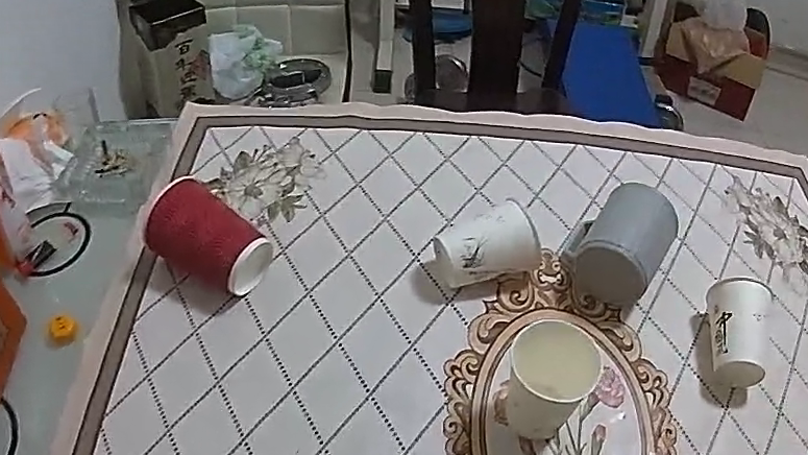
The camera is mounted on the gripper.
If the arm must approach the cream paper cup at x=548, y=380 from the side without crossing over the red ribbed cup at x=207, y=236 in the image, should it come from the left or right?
right
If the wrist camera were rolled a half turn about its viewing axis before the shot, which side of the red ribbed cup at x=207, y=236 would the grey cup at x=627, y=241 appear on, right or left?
left
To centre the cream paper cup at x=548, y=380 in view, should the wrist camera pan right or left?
right
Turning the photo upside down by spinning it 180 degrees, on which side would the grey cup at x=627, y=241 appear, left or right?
left
